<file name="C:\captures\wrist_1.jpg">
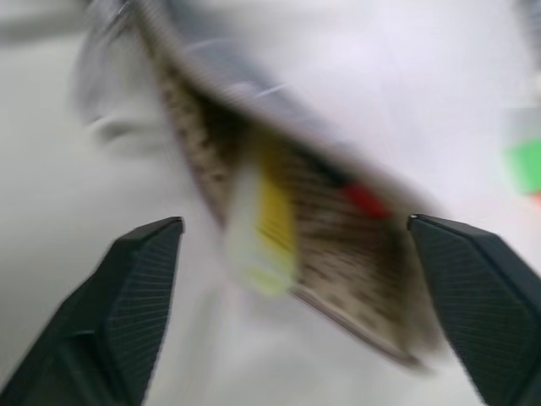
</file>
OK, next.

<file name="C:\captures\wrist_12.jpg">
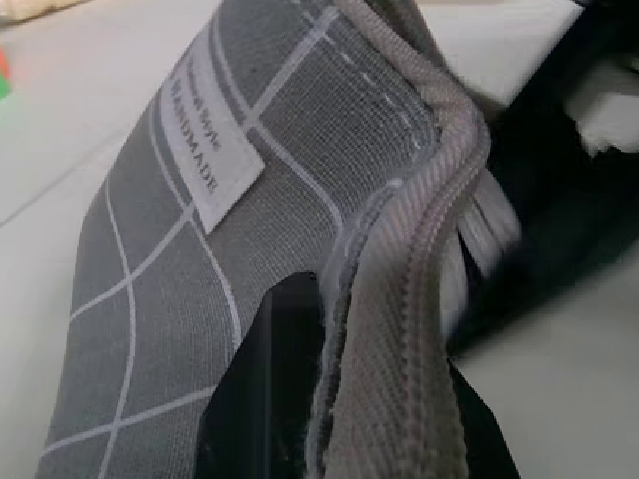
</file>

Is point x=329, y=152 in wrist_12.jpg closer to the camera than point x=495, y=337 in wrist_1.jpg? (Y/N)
N.
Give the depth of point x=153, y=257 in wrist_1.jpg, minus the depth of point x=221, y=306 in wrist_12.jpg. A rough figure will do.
-0.03 m.
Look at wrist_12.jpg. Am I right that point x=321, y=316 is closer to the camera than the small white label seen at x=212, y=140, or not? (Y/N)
Y.
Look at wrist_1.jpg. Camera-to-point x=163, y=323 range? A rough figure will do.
0.08 m.
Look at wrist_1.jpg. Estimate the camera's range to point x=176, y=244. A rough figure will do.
0.10 m.
